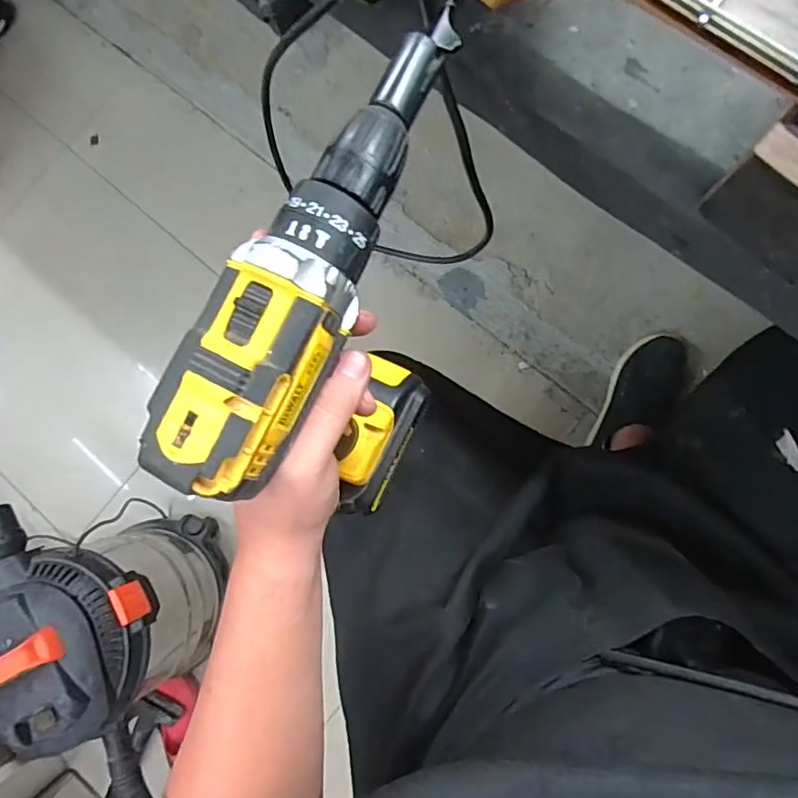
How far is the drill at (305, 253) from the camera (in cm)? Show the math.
Endpoints: (429, 36), (176, 492)
Actual size ≈ 30.3 cm
Size in the image = sqrt((429 - 176)^2 + (492 - 36)^2) = 521 px
Focal length ≈ 540 px
Depth = focal length * actual size / size in the image = 540 * 30.3 / 521 = 31.4 cm
